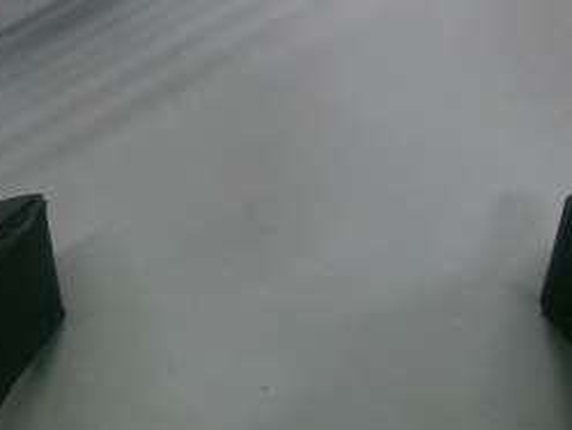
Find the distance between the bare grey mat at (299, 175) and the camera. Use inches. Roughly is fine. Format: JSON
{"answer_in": 4}
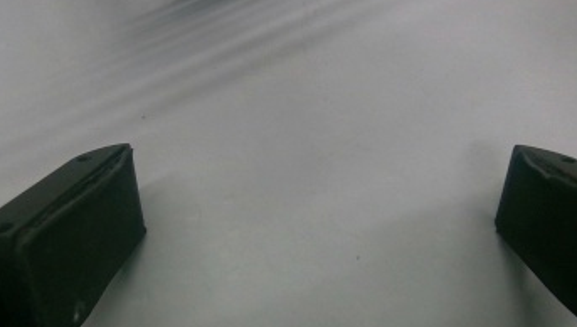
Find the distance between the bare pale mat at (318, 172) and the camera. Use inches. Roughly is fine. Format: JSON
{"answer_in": 4}
